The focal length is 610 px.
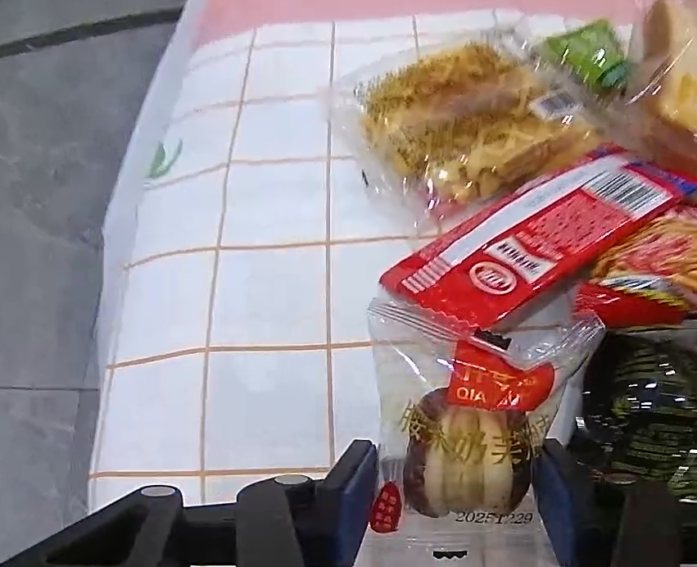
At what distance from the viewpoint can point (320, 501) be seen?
0.106 m

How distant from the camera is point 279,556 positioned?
3.07 inches

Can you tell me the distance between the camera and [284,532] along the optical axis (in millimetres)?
85

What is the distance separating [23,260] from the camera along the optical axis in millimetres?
808

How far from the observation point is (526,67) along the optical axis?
0.276 metres

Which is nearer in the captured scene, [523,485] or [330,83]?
[523,485]

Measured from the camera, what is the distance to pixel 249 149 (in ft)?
0.986

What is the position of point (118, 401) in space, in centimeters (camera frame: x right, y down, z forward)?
(-9.5, 4.6, 23.4)

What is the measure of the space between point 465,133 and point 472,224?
1.69 inches

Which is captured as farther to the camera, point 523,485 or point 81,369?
point 81,369

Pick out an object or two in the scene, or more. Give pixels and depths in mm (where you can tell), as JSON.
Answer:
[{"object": "long red pack", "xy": [540, 236], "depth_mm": 229}, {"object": "tablecloth", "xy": [260, 269], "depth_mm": 261}, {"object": "clear cookie packet", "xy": [465, 441]}, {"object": "dark packet", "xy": [663, 409], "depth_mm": 180}]

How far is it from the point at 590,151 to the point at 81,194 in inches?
31.49

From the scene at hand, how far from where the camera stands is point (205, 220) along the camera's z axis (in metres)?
0.279

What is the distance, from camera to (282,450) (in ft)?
0.715

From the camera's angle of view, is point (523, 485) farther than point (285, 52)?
No

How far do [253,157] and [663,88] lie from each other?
0.646 feet

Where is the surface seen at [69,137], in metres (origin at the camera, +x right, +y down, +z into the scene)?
(-0.479, -0.244, 0.938)

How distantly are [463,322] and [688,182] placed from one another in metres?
0.121
